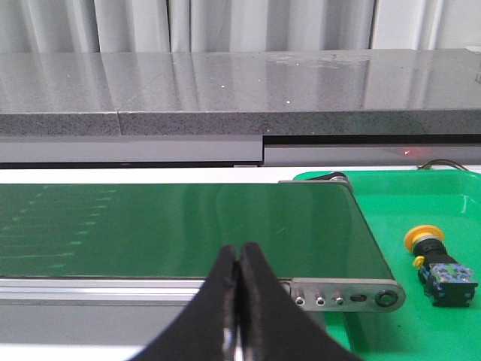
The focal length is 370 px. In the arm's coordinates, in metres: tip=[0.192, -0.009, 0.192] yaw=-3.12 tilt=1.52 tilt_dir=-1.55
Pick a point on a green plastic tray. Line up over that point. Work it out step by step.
Green plastic tray: pixel (398, 201)
Spot straight below the gripper: below the picture
Gap right in the picture ≈ 0.200 m
Gap up in the picture ≈ 0.345 m
Picture right, in the arm's axes = (cos(yaw), sin(yaw)) = (cos(-3.12), sin(-3.12)) = (-1.000, -0.022)
Picture up, in the arm's axes = (-sin(yaw), cos(yaw)) = (0.022, -1.000)
Move = gap right · picture right + gap up · picture up = 0.200 · (-1.000, -0.022) + 0.345 · (0.022, -1.000) = (-0.192, -0.349) m
Target = tip + move = (0.192, -0.009) + (-0.192, -0.349) = (0.000, -0.358) m
Length of the move = √((-0.192)² + (-0.349)²) = 0.398 m
Lined up already (within 0.02 m)? 0.398 ≥ 0.02, so no
